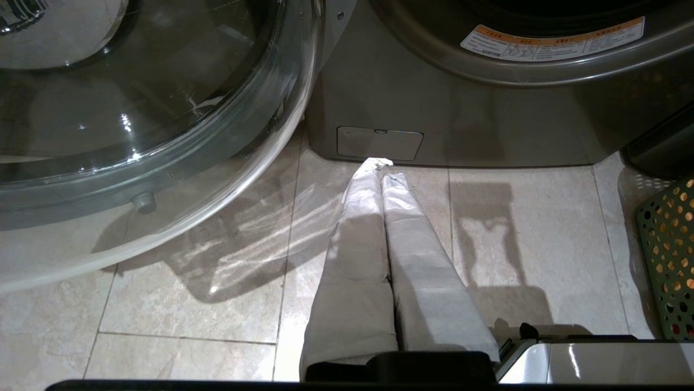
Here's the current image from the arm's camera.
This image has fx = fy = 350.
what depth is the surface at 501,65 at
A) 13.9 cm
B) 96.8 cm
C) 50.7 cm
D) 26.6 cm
C)
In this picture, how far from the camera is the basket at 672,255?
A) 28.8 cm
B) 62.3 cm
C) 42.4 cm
B)
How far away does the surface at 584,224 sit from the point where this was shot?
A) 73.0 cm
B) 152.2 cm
A)
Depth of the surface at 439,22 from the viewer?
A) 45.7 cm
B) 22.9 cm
A)
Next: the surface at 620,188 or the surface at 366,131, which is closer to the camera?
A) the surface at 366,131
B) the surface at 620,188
A)
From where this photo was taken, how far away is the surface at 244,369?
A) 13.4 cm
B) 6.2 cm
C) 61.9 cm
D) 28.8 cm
C)
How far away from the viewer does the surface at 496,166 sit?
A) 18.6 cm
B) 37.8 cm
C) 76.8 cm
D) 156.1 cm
C)
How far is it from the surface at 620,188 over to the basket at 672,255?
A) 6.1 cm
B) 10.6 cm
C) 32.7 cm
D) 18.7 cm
D)
